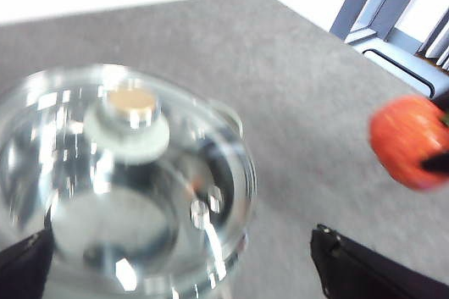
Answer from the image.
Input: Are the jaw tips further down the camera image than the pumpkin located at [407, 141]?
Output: yes
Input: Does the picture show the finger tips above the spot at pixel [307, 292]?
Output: yes
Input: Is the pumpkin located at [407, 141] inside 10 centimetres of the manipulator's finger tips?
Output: no
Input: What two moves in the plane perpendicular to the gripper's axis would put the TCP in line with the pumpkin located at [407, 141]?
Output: right: 19.6 centimetres / down: 3.0 centimetres
